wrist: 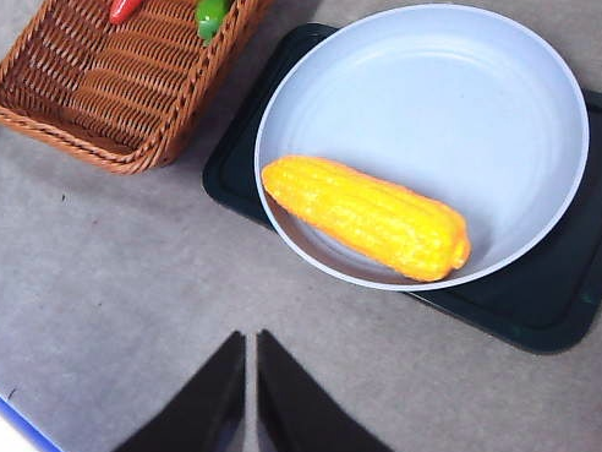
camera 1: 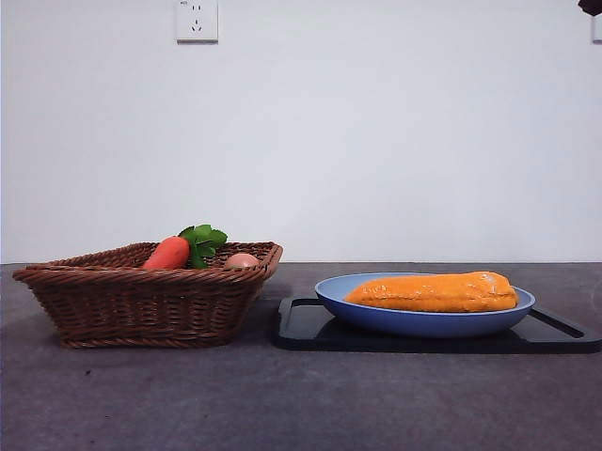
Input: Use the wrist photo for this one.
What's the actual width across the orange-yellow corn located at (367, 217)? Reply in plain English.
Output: The breadth of the orange-yellow corn located at (367, 217) is about 4.3 cm.
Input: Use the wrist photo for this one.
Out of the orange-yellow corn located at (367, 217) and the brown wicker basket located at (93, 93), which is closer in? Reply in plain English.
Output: Between the orange-yellow corn located at (367, 217) and the brown wicker basket located at (93, 93), the one more in the foreground is the orange-yellow corn.
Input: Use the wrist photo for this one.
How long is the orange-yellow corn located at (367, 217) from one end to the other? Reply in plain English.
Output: Based on the photo, the length of the orange-yellow corn located at (367, 217) is estimated at 13.3 cm.
